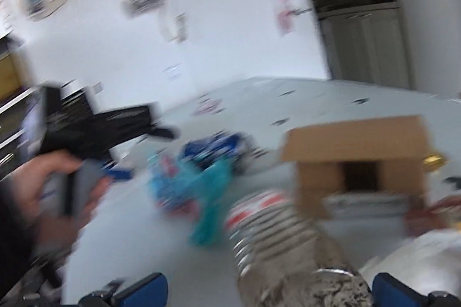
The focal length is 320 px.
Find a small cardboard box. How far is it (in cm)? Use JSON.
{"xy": [373, 154], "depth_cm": 24.5}
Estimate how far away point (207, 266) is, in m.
0.317
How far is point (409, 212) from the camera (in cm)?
27.5
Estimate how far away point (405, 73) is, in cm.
220.1
